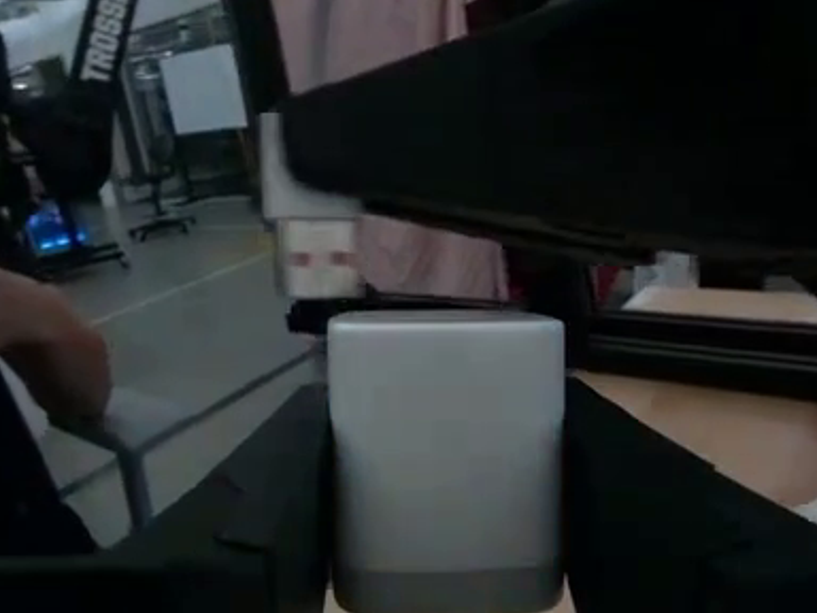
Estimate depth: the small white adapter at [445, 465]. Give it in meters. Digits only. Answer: 0.086
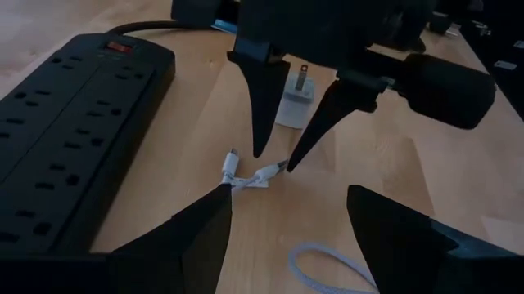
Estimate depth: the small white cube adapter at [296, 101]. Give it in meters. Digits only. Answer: 0.232
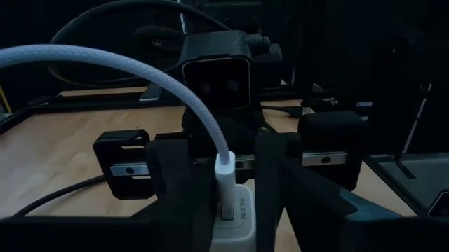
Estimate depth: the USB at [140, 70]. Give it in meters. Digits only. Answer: 0.066
